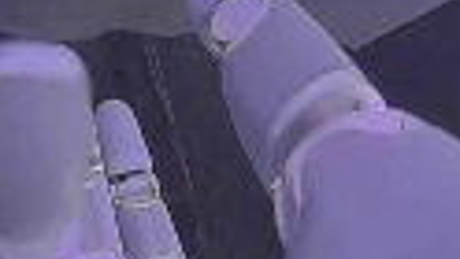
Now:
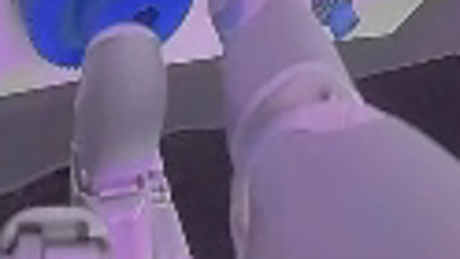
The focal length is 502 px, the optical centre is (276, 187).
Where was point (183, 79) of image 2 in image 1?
out of view
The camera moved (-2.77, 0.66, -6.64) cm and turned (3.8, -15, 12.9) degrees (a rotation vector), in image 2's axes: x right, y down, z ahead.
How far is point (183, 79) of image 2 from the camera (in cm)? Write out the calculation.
Same point in image 1: out of view, so can't triangulate
Depth by eye ≈ 23.8 cm
